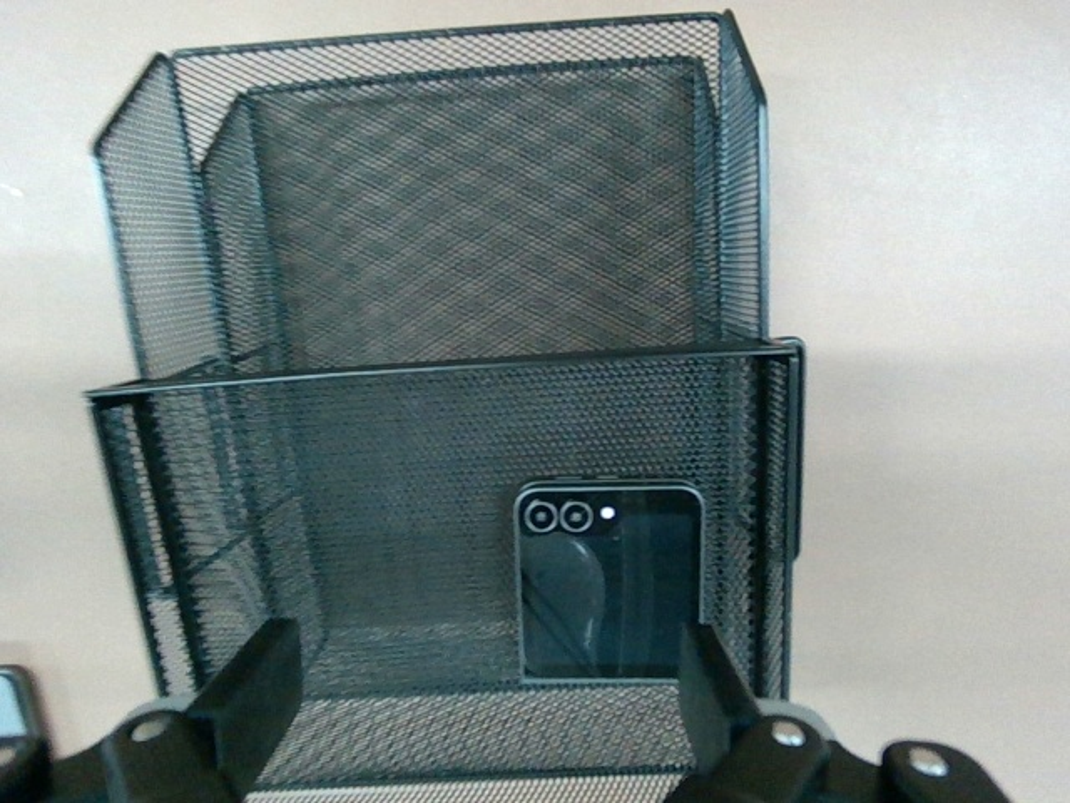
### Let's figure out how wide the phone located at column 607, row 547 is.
Around 7.0 centimetres.

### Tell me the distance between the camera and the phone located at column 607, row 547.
Around 24.6 centimetres.

